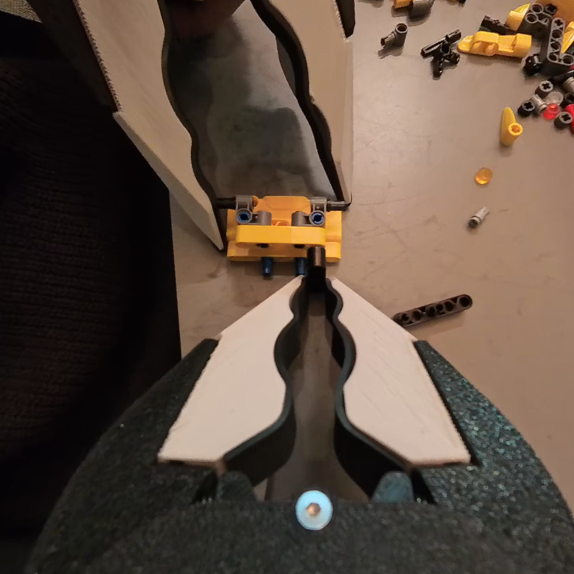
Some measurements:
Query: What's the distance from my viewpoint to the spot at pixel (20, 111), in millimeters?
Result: 188mm
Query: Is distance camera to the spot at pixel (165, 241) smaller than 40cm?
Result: yes
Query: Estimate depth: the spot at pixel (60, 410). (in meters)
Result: 0.189m
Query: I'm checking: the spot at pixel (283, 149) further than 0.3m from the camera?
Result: no
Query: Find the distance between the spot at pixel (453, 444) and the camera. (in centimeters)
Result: 6.0cm
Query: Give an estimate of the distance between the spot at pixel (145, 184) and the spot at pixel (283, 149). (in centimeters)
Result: 8.6cm
